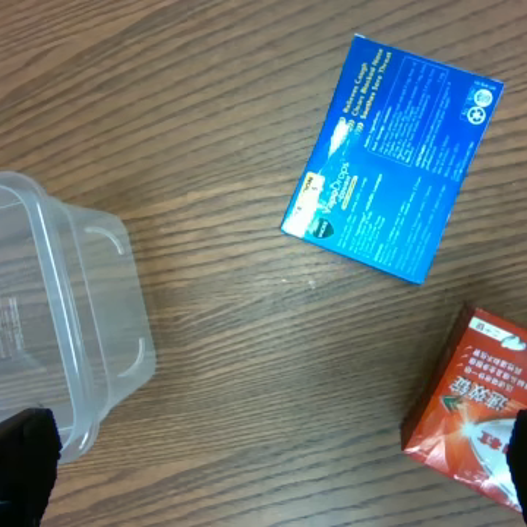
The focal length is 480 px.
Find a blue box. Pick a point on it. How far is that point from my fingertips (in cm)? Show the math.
Where the fingertips would meet: at (275, 435), depth ≈ 9.5 cm
Blue box: at (413, 107), depth ≈ 24.7 cm
Ahead = object depth - fingertip depth = 24.7 - 9.5 = 15.2 cm
Right of the fingertips ≈ 7.2 cm
Down from the fingertips ≈ -11.5 cm
Distance = sqrt(ahead^2 + right^2 + down^2) = sqrt(15.2^2 + 7.2^2 + (-11.5)^2) = 20.4 cm
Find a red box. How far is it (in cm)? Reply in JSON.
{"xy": [513, 372], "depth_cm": 23.9}
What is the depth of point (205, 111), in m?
0.30
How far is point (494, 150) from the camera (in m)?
0.27
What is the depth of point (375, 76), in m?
0.25
